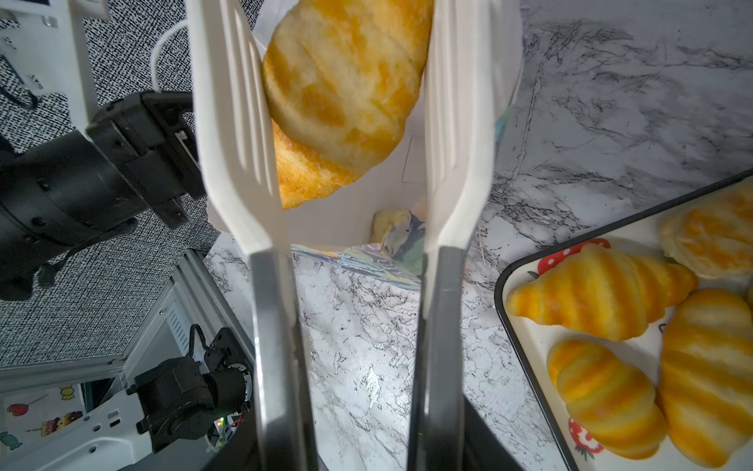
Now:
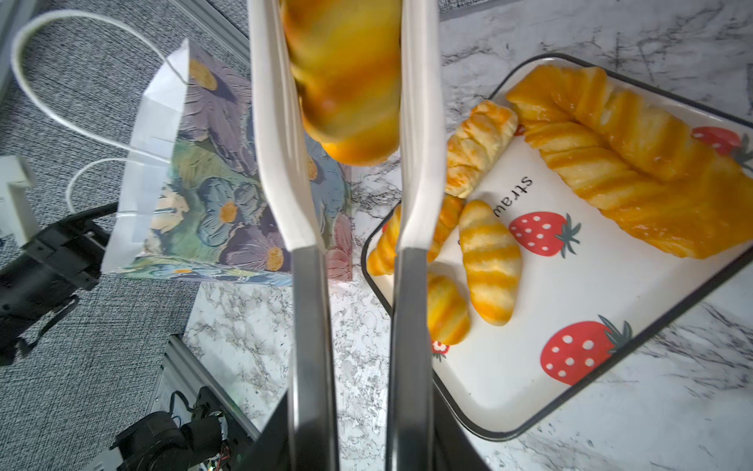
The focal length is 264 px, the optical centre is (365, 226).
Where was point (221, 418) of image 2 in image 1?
[247, 376]
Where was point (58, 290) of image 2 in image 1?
[121, 212]
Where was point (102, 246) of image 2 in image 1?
[196, 162]
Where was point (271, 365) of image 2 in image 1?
[323, 345]
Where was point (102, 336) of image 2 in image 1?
hidden
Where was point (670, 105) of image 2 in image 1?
out of view
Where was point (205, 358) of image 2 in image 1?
[231, 295]
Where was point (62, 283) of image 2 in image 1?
[130, 203]
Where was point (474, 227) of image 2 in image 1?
[727, 334]
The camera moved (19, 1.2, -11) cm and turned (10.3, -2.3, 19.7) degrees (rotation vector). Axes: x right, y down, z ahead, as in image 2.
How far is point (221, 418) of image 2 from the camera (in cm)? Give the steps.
Same point in image 1: (247, 376)
Lens distortion: small, but non-square pixels can throw off triangulation
Depth ≈ 49.7 cm
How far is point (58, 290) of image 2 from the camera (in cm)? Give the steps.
Same point in image 1: (121, 212)
Lens distortion: small
Without the rotation = (121, 212) rotated by (-10.3, 2.3, -19.7) degrees = (149, 340)
Shift in x = 149 - 58 = 91 px
Pixels from centre = 149 - 365 = -216 px
Depth = (focal length · move right - pixels from centre · move ahead) / shift = (264 · 19 - (-216) · (-11)) / 91 = (5016 - 2376) / 91 = 2640 / 91 = 29.0 cm
